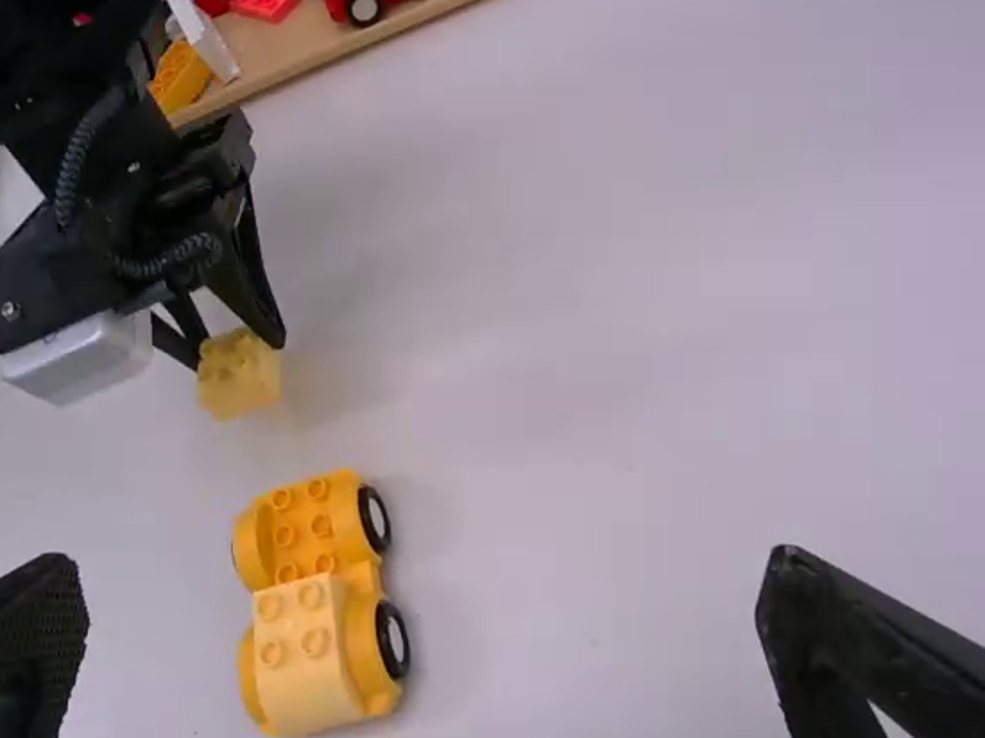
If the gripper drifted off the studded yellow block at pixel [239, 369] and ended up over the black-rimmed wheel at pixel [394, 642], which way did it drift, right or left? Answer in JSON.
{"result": "right"}
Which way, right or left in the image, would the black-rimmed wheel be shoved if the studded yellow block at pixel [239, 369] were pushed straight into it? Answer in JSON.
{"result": "right"}
